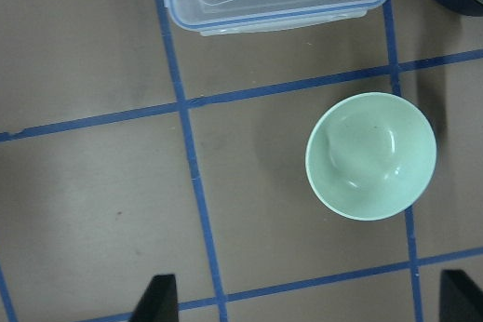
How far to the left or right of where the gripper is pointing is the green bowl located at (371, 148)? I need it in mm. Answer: 97 mm to the right
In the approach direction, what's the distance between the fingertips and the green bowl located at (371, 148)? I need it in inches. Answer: 12.9 in
